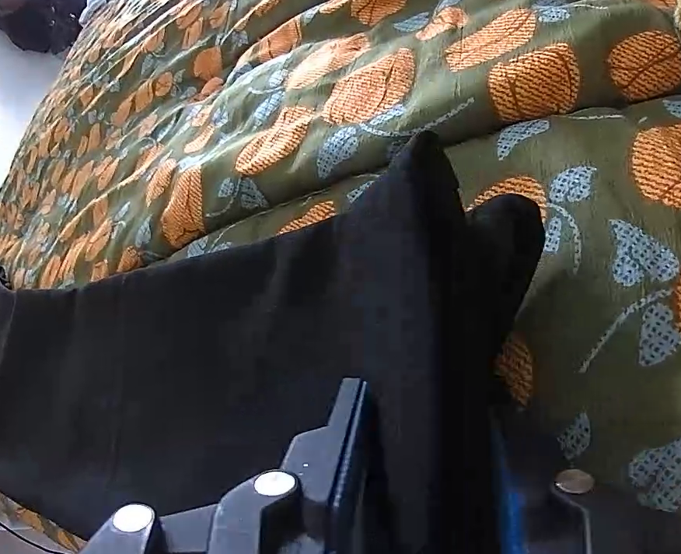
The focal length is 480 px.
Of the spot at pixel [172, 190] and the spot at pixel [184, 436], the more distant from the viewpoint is the spot at pixel [172, 190].
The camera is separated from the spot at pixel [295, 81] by 25.4 cm.
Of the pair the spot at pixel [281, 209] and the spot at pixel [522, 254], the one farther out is the spot at pixel [281, 209].
